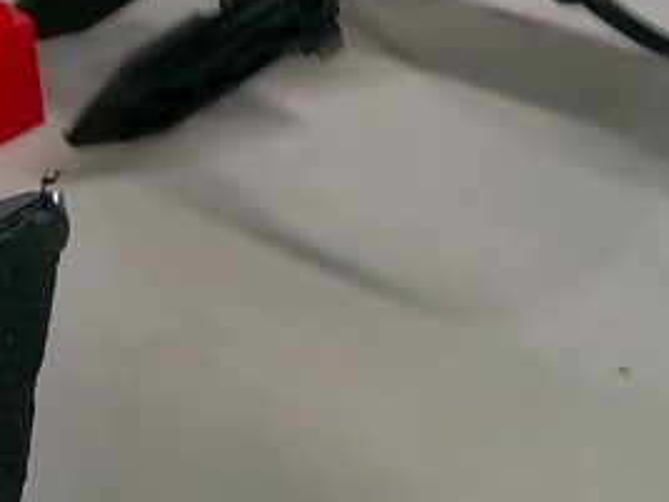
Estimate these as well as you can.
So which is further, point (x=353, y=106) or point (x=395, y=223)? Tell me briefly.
That's point (x=353, y=106).
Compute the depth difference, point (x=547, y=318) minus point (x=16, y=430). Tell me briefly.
by 17.3 centimeters
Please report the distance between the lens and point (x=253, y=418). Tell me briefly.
23.0 centimeters, roughly.
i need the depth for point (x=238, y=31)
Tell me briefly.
It's roughly 28.2 centimeters from the lens.
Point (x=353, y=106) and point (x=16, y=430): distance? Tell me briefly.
~25.7 centimeters
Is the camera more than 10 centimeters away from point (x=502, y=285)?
yes
